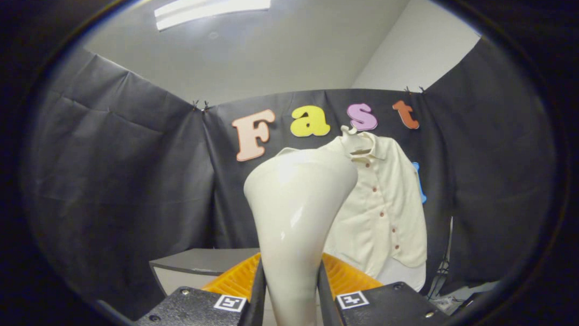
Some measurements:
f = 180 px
Range to the orange ribbed tray located at (x=348, y=277) (centimeters)?
8.1
Distance from the glossy white garment steamer located at (x=294, y=217) to the orange ribbed tray located at (x=348, y=277) (centimeters)?
5.8
I need to know: is the cream button-up shirt located at (x=383, y=212) nearer the camera than the glossy white garment steamer located at (x=294, y=217) is?
No
Along the viewing direction, how far away is pixel (x=339, y=235) (centimeters)?
47.0
Find the real distance, not the image one, between the cream button-up shirt located at (x=383, y=212) and pixel (x=278, y=240). Give it in centimeters.
51.5
Let me know whether pixel (x=325, y=84) is farther from the camera than 100 centimetres.
Yes
